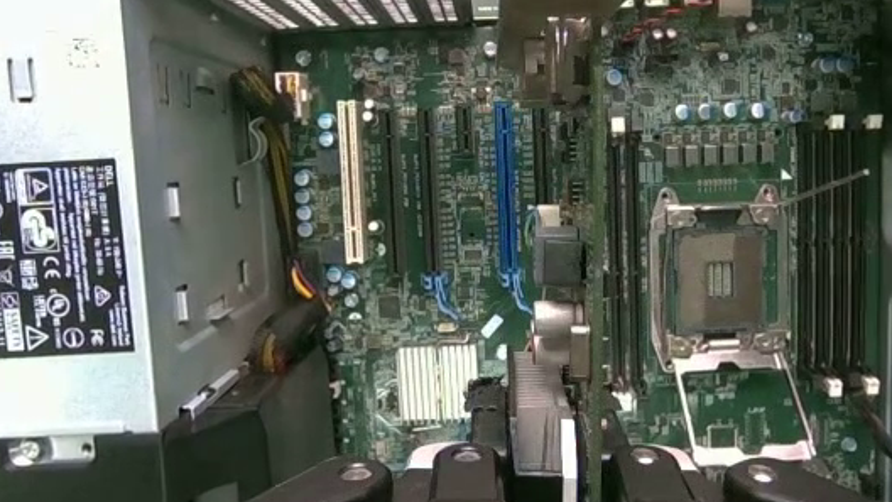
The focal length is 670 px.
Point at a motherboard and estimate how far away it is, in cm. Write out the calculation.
Pixel: (713, 117)
Opposite edges: (300, 236), (876, 229)
Size in pixels = √((876 - 300)² + (236 - 229)²) = 576 px
Actual size ≈ 31.8 cm
Depth = focal length × actual size / size in pixels = 670 × 31.8 / 576 = 37.0 cm
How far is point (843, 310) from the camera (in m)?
0.37
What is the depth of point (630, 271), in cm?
36.7
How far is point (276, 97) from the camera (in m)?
0.30
